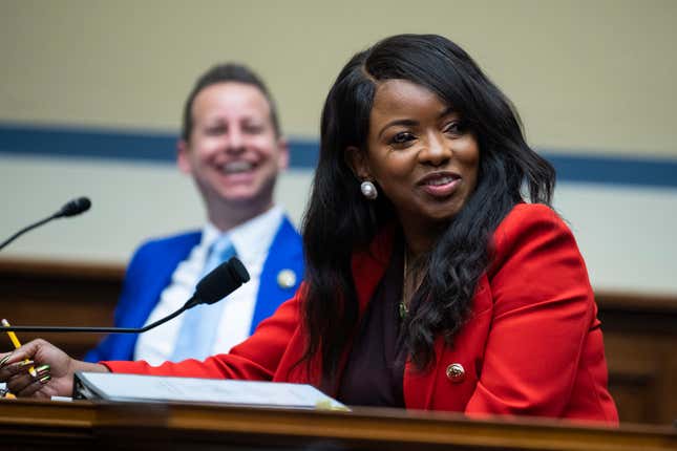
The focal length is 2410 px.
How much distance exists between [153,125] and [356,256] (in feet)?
12.1

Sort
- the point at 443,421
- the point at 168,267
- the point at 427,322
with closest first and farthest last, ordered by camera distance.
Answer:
1. the point at 443,421
2. the point at 427,322
3. the point at 168,267

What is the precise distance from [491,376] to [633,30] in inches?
171

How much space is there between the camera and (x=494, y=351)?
4.15 meters

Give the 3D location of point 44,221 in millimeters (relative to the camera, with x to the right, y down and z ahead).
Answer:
(-621, -8, 5086)

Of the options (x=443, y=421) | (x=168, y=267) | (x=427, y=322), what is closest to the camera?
(x=443, y=421)

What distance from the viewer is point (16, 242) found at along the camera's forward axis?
8469 mm

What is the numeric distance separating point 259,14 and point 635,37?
1.34m

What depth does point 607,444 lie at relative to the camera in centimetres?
289

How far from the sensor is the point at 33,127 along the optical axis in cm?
852

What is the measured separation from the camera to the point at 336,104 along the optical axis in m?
4.90

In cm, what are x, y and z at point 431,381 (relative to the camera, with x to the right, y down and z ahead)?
(17, 28, 429)

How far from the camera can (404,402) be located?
4414 mm

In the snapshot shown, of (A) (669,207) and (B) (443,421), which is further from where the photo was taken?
(A) (669,207)

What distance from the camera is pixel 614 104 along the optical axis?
8352 millimetres

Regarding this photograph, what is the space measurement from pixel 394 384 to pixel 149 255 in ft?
10.1

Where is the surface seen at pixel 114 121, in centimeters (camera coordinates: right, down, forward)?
(-80, -37, 857)

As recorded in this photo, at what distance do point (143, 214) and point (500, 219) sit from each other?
4.28 meters

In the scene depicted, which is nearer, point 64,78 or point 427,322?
point 427,322

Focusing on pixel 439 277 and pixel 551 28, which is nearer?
pixel 439 277

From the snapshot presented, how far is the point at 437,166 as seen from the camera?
4516 millimetres

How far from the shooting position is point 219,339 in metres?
6.87

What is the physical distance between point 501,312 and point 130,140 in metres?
4.46
